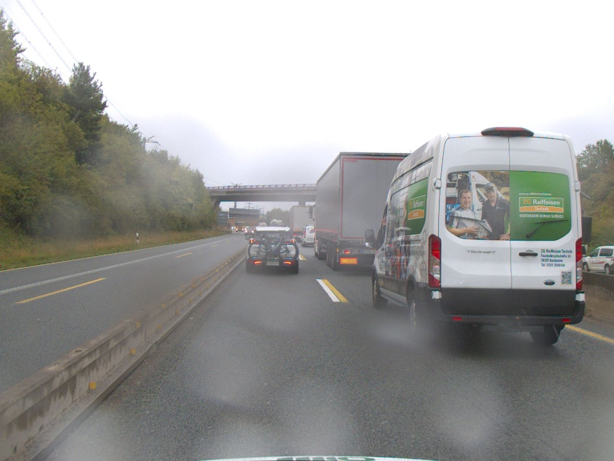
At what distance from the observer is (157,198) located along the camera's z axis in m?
71.0

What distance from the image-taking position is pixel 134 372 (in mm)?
6534

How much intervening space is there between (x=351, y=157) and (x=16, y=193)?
19642mm

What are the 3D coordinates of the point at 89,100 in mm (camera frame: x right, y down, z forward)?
(-18563, -10528, 52354)

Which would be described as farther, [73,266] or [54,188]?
[54,188]

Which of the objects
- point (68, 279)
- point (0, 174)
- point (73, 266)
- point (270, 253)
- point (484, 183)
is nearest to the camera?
point (484, 183)

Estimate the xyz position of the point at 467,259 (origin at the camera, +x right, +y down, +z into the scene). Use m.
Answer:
(1.94, 0.34, 7.56)

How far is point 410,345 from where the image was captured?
27.6ft

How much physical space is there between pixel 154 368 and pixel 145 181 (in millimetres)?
63900

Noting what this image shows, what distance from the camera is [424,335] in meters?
7.61

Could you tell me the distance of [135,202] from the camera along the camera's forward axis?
55712mm

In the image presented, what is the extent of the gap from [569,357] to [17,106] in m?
37.1

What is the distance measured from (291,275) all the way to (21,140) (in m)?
21.2

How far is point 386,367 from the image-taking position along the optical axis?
7.08 meters

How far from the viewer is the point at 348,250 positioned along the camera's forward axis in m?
20.9

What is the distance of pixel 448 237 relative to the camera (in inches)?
299

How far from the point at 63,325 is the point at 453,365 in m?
5.79

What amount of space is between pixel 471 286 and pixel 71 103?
50600 mm

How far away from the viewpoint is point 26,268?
21.3 m

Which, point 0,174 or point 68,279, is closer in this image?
point 68,279

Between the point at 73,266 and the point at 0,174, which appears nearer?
the point at 73,266

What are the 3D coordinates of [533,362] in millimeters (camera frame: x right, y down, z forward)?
(2713, 1500, 7489)

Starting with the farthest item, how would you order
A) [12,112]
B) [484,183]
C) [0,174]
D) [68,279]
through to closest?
[12,112]
[0,174]
[68,279]
[484,183]
